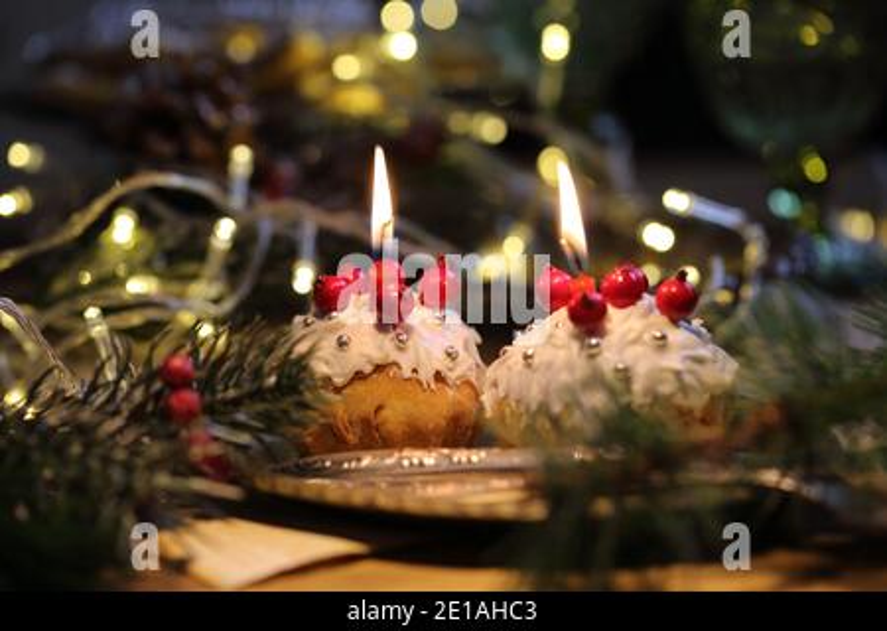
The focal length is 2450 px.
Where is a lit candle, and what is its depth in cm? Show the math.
Position in the image: (570, 221)
Endpoints: (562, 162), (578, 273)
Size in pixels = sqrt((578 - 562)**2 + (273 - 162)**2) = 112 px
Actual size ~ 3.9 cm
Distance = focal length * actual size / size in pixels = 2450 * 3.9 / 112 = 85.3 cm
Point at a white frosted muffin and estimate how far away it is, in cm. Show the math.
Position in the image: (608, 373)
Endpoints: (485, 383), (736, 363)
Size in pixels = sqrt((736 - 485)**2 + (383 - 363)**2) = 252 px
Actual size ~ 8.3 cm
Distance = focal length * actual size / size in pixels = 2450 * 8.3 / 252 = 80.7 cm
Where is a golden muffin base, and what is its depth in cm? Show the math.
Position in the image: (395, 415)
Endpoints: (300, 434), (477, 407)
Size in pixels = sqrt((477 - 300)**2 + (434 - 407)**2) = 179 px
Actual size ~ 6.3 cm
Distance = focal length * actual size / size in pixels = 2450 * 6.3 / 179 = 86.2 cm
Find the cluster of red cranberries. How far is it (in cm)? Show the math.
Position in the image: (612, 294)
Endpoints: (537, 294), (698, 296)
Size in pixels = sqrt((698 - 537)**2 + (296 - 294)**2) = 161 px
Actual size ~ 5.4 cm
Distance = focal length * actual size / size in pixels = 2450 * 5.4 / 161 = 82.2 cm
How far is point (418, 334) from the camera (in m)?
0.862
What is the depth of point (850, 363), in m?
0.748
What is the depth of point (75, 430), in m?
0.763
